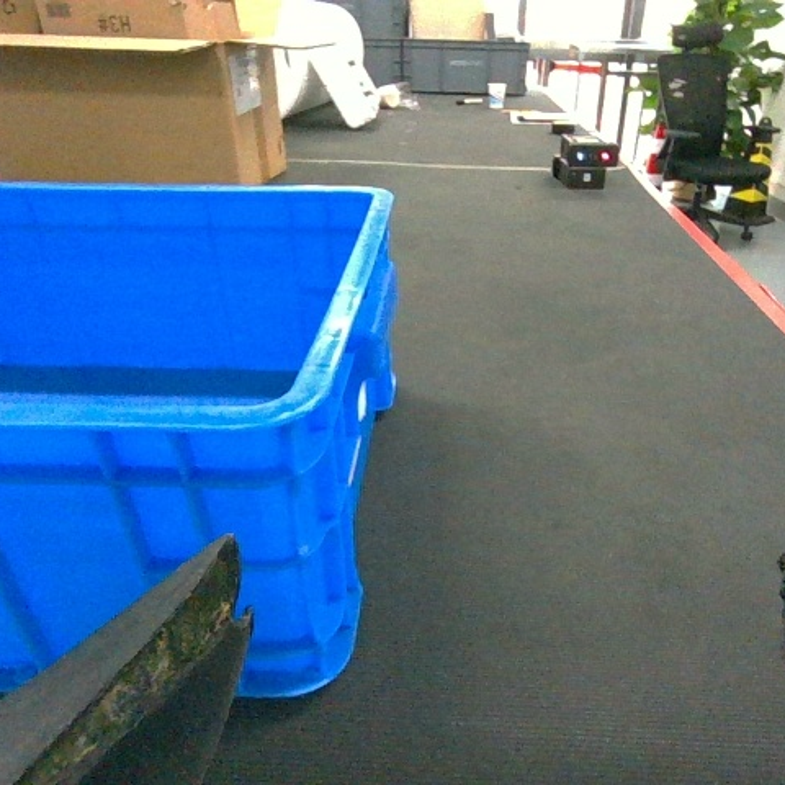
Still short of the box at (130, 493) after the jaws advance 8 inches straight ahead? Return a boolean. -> false
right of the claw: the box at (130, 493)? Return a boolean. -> false
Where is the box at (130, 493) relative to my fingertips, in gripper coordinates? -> 5.2 inches left, 3.2 inches down and 4.7 inches forward
